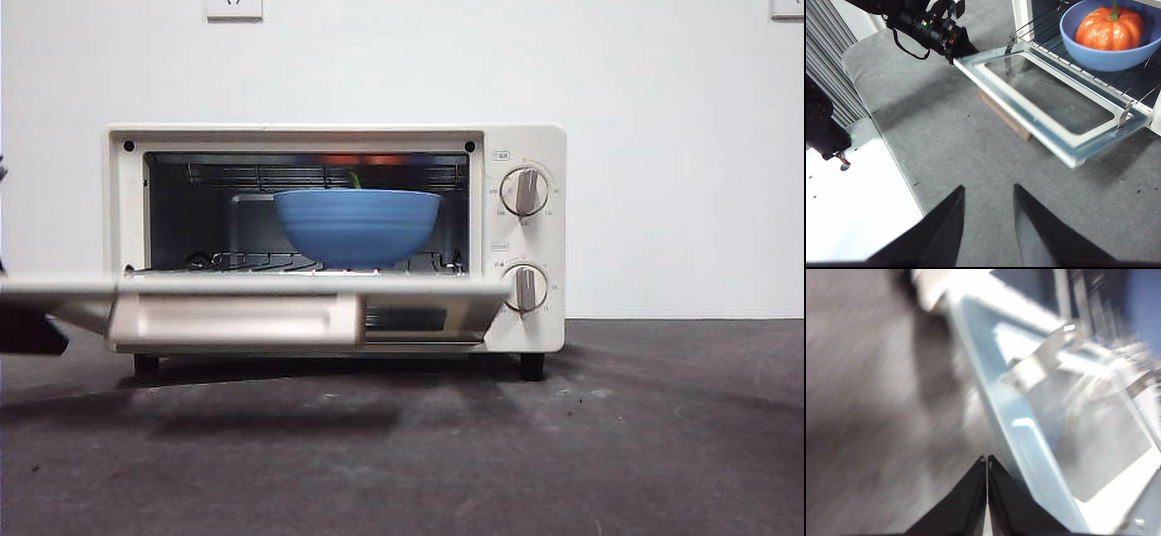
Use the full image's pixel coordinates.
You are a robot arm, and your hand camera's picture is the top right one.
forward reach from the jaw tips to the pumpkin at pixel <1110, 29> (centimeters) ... 24.1
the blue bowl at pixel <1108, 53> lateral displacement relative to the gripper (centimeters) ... right: 13.9
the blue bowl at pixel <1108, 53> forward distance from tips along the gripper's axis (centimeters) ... 20.1
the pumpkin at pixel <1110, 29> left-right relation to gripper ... right
